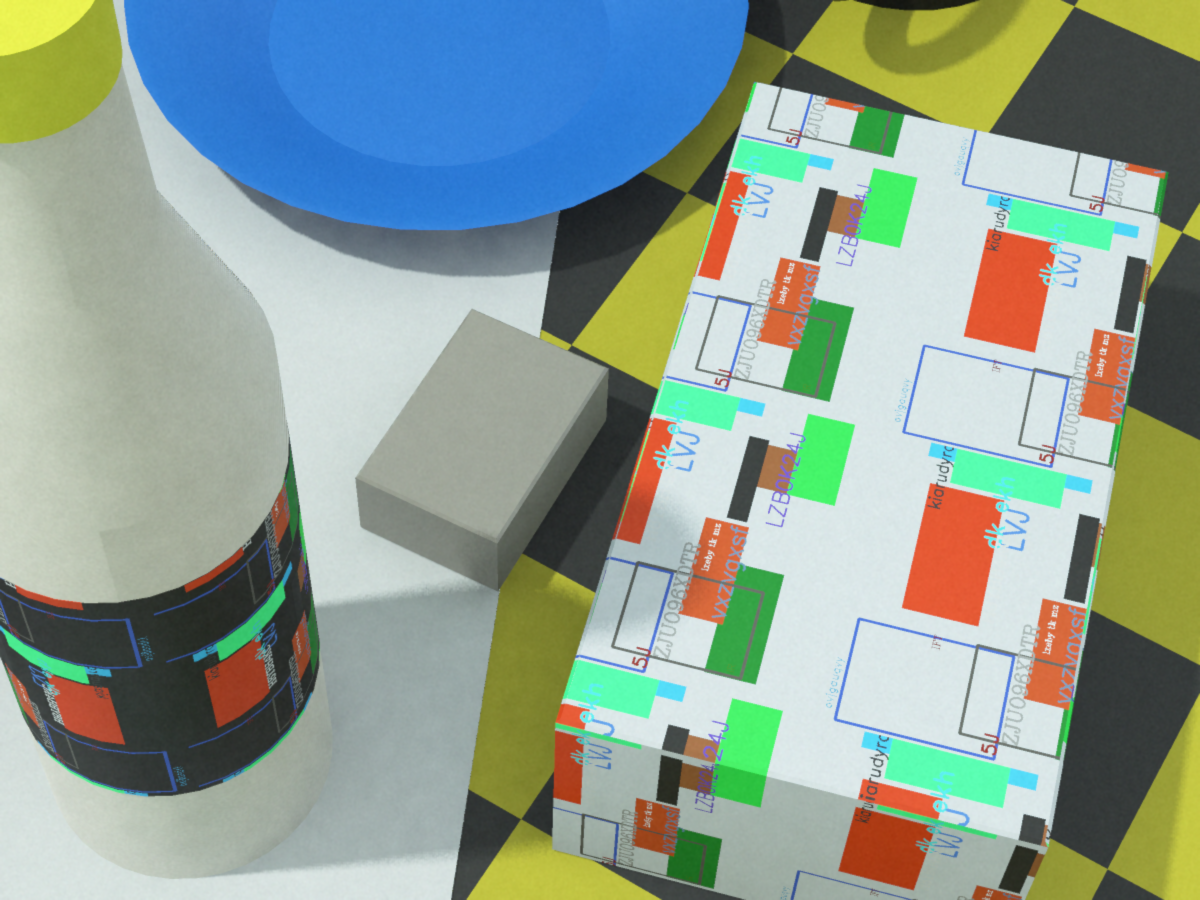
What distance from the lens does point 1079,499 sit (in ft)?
1.581

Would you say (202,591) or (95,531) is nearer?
(95,531)

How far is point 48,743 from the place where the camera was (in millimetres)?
460

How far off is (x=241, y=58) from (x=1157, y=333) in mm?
237

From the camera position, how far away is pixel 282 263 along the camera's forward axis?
0.583 m

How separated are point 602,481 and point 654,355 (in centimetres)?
3.8

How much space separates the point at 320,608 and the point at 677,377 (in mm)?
99

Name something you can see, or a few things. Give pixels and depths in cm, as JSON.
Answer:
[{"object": "box", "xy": [864, 517], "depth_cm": 47.8}]

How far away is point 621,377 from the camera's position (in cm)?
56.8

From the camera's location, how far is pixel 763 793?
0.454 m

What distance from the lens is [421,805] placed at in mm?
506

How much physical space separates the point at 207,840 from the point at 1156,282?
0.267m

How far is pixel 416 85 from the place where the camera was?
61.0 centimetres

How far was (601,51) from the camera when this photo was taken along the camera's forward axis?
61.8 cm

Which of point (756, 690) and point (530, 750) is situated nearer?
point (756, 690)

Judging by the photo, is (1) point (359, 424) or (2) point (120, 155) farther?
(1) point (359, 424)

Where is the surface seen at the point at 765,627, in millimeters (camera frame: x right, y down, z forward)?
(32, 34, 464)

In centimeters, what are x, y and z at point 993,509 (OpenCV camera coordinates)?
(7.8, 1.2, 48.0)
